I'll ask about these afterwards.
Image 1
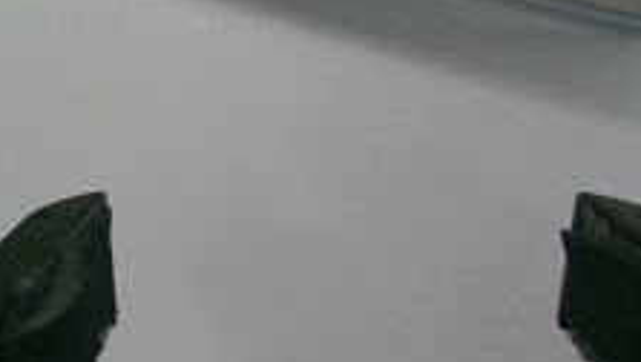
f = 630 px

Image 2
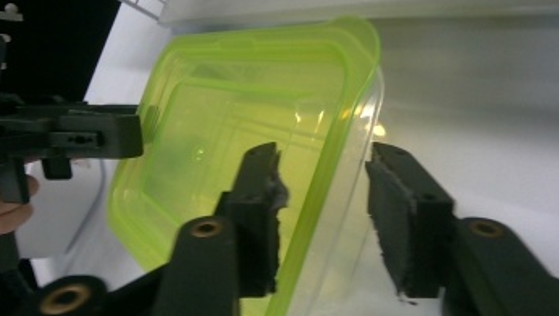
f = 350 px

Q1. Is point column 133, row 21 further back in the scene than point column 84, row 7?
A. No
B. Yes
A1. A.

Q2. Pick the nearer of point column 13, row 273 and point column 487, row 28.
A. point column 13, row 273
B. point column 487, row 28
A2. B.

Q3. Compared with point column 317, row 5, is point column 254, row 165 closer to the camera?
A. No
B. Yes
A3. B.

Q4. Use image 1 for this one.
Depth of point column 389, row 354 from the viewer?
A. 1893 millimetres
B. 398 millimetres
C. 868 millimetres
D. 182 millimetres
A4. D.

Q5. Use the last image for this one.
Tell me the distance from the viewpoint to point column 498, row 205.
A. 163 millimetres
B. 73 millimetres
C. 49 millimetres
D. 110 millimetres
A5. D.

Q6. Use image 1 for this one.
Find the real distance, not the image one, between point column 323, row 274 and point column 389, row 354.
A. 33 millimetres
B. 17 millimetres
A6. A.

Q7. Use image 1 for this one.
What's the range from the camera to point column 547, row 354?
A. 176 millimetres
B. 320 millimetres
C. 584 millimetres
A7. A.

